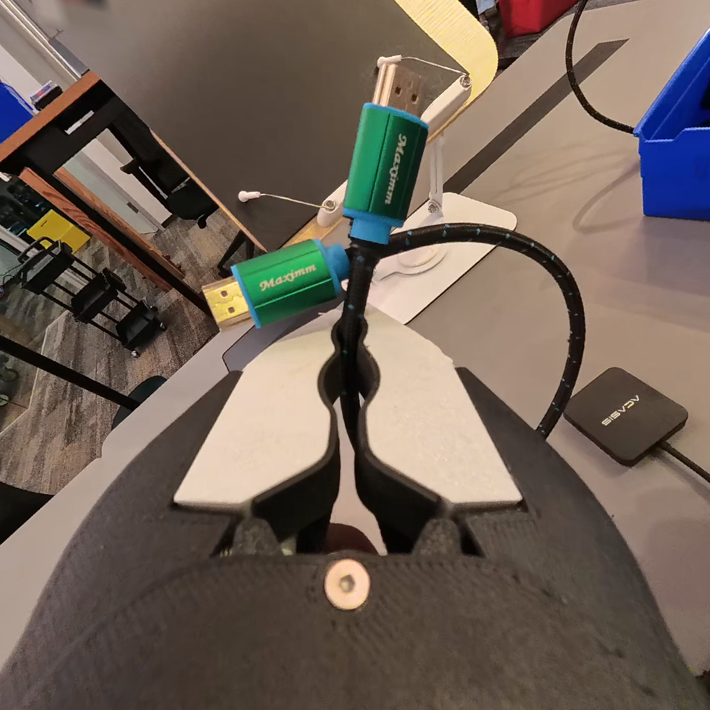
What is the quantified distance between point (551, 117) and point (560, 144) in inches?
3.18

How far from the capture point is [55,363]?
1501 millimetres

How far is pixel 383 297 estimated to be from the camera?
495mm

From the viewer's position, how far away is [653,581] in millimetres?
241

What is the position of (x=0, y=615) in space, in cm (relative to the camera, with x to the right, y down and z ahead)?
(-51.4, 37.3, 53.0)

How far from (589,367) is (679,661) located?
0.327 metres

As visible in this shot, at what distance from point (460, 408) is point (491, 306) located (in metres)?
0.357

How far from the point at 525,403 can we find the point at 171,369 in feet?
6.729

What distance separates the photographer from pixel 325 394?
0.293ft

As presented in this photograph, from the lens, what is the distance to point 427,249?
490mm

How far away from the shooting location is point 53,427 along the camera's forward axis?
90.84 inches

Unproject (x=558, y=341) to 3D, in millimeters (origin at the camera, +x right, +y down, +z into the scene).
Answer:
(199, -15, 351)

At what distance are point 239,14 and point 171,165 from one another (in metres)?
1.867

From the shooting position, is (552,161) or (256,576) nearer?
(256,576)

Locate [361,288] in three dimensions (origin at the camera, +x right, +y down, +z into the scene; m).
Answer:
(0.002, -0.020, 0.105)

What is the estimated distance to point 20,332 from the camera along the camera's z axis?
343.6cm

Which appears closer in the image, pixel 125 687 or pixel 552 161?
pixel 125 687

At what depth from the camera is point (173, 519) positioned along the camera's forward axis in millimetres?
62

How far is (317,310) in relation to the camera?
553 millimetres

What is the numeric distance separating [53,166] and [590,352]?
1687 mm
